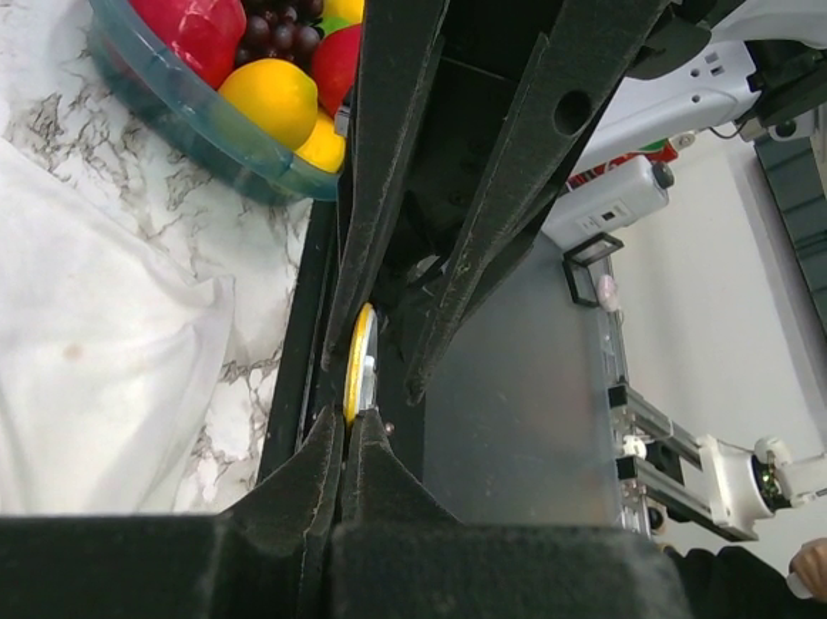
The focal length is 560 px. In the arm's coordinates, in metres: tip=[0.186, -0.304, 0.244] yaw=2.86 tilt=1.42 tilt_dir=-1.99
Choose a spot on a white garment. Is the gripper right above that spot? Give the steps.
White garment: pixel (69, 349)
Where the gripper would land: (87, 531)
Offset right in the image ≈ -0.033 m
Offset up in the image ≈ 0.098 m
Image right, in the arm's axes = (cos(yaw), sin(yaw)) = (cos(2.86), sin(2.86)) = (-0.961, 0.278)
Image up, in the arm's axes = (-sin(yaw), cos(yaw)) = (-0.278, -0.961)
Move = offset right × image right + offset up × image up = -0.033 × (-0.961, 0.278) + 0.098 × (-0.278, -0.961) = (0.004, -0.103) m
Goal = tip + move = (0.186, -0.304) + (0.004, -0.103) = (0.190, -0.407) m
Distance to move = √(0.004² + (-0.103)²) = 0.103 m
Lined up (within 0.02 m)? 0.103 ≥ 0.02, so no
